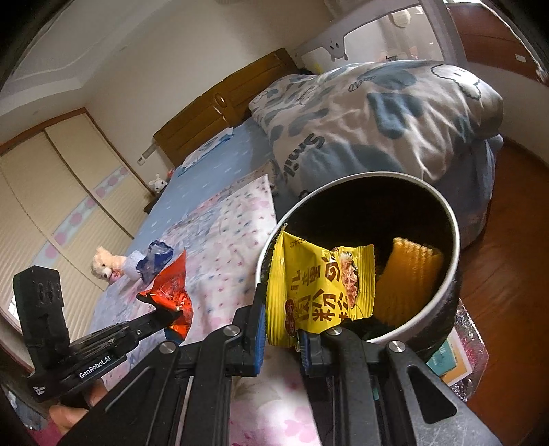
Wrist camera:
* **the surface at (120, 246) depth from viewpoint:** 5.6 feet
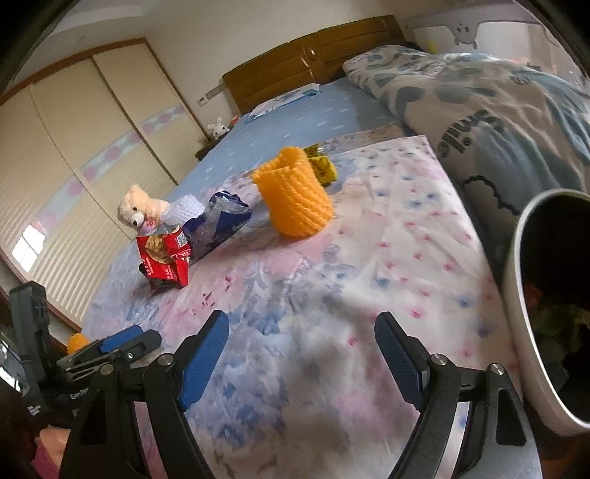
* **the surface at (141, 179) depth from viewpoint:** 4.9 feet
